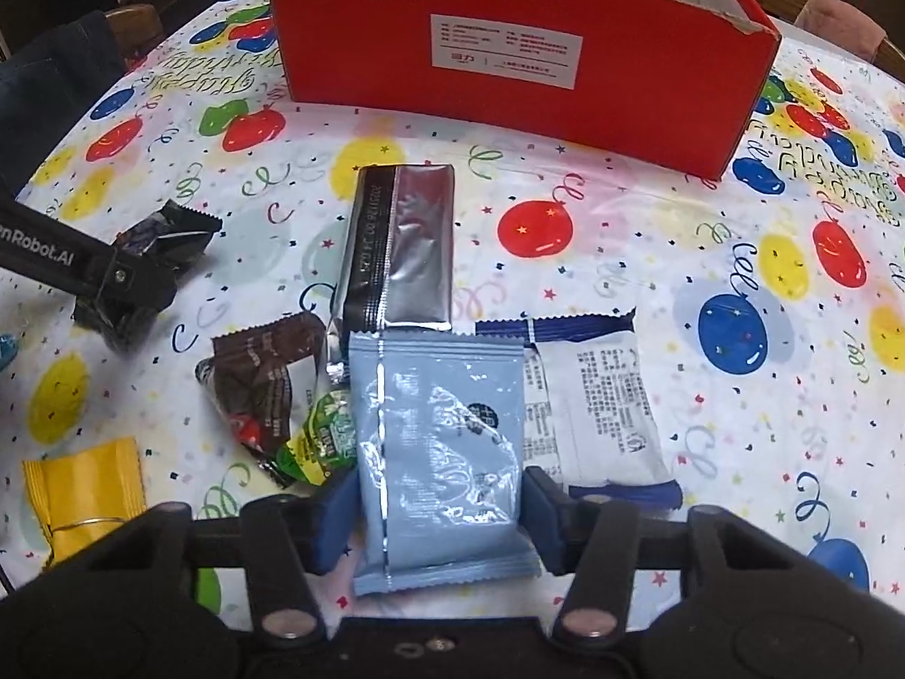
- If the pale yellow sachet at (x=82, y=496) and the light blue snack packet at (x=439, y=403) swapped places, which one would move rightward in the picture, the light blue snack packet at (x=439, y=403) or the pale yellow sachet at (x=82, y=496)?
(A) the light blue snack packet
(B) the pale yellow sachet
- B
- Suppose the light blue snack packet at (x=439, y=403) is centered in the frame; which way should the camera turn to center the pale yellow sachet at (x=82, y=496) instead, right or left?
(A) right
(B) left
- B
